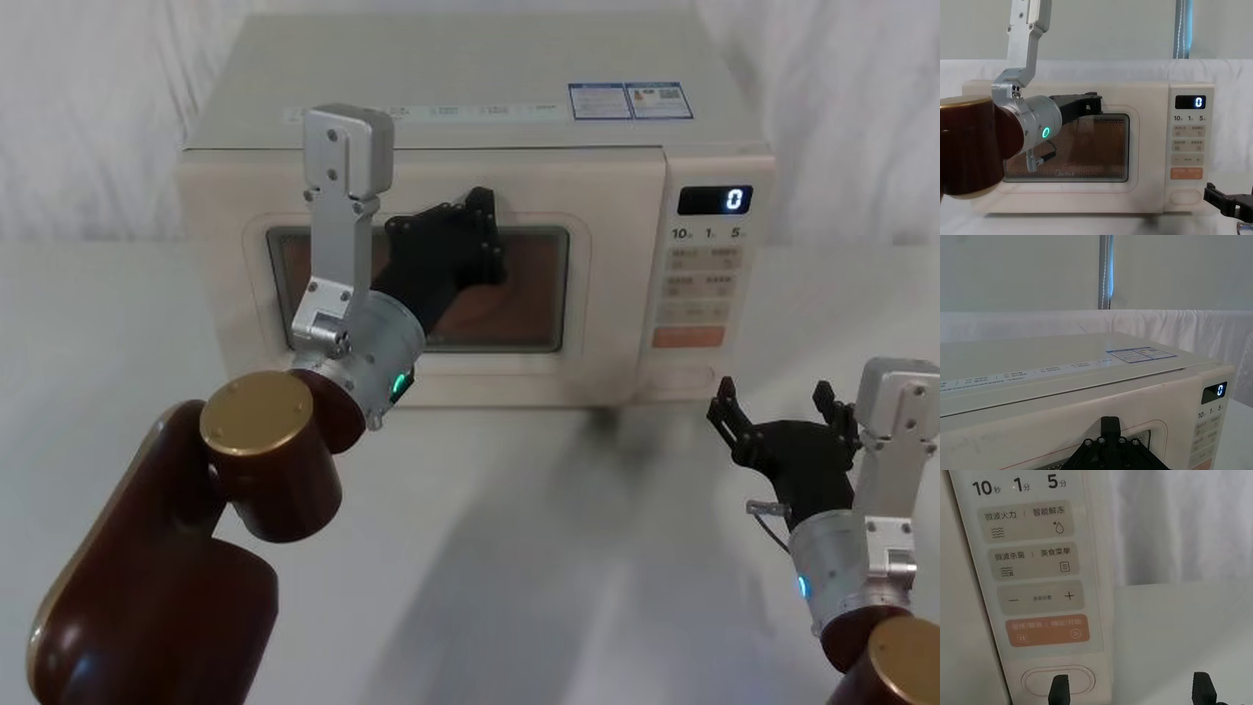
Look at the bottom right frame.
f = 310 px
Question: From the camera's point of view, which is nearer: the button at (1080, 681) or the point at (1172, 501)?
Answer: the button at (1080, 681)

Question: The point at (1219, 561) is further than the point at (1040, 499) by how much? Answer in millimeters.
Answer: roughly 361 millimeters

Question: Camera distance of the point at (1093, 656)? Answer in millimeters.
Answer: roughly 236 millimeters

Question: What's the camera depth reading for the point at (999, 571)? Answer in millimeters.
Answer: roughly 209 millimeters

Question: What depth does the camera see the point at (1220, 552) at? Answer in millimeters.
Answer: roughly 543 millimeters

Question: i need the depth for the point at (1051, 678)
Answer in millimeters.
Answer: roughly 245 millimeters

